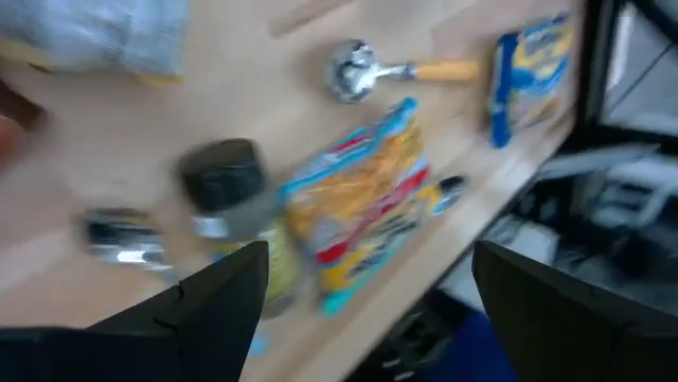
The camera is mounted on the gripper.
Relative to the gripper, how far over to the left or right is the black lid at (222,176)?
The side offset from the fingertips to the black lid at (222,176) works out to 2.7 in to the left.
If we only count the gripper's forward direction, how far is the black lid at (222,176) from the fingertips?
Looking down the gripper's axis, the fingertips are behind the black lid at (222,176) by 2.4 in.
